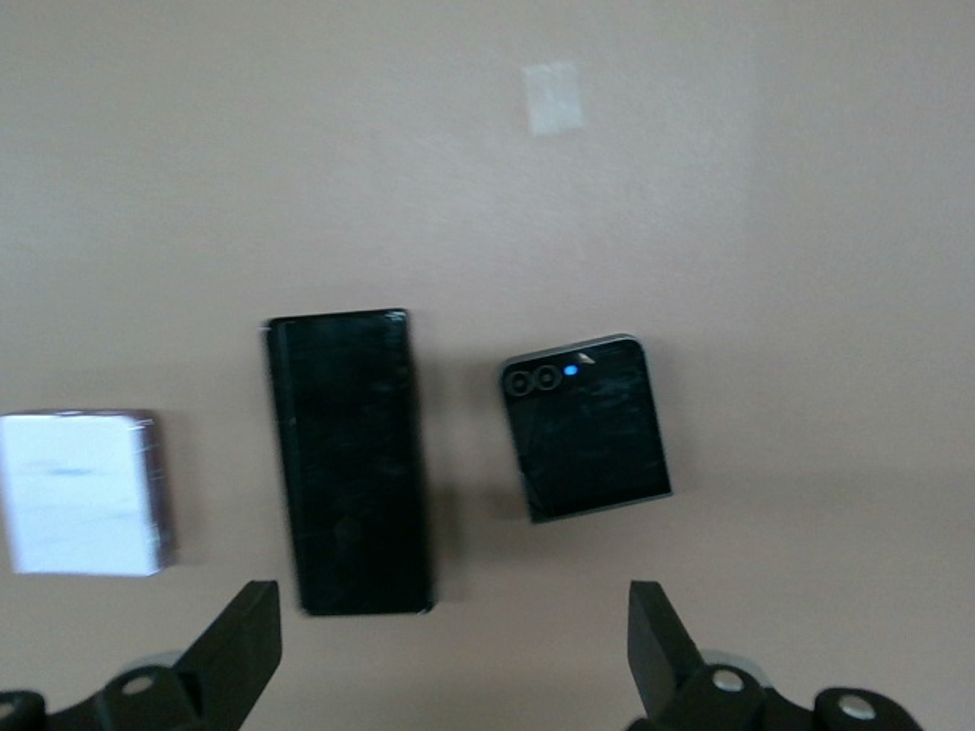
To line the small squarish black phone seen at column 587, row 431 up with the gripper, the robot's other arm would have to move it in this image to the left.
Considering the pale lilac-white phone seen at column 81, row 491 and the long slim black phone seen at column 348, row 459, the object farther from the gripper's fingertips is the pale lilac-white phone.
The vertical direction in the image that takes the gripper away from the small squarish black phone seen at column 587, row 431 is down.
